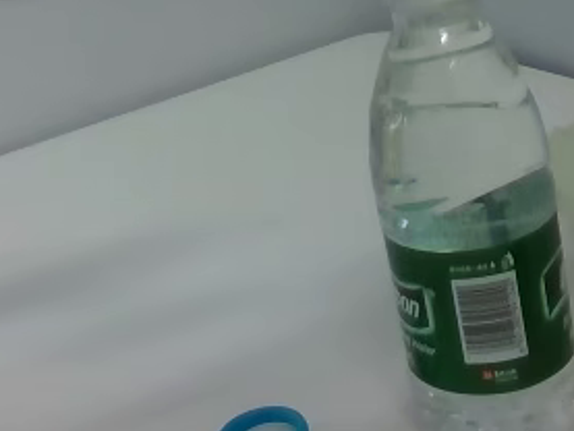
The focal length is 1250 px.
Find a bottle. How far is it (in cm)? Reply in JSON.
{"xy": [458, 146], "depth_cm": 40.1}
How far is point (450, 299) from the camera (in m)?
0.41
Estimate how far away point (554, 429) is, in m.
0.43
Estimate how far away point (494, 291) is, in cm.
40.8
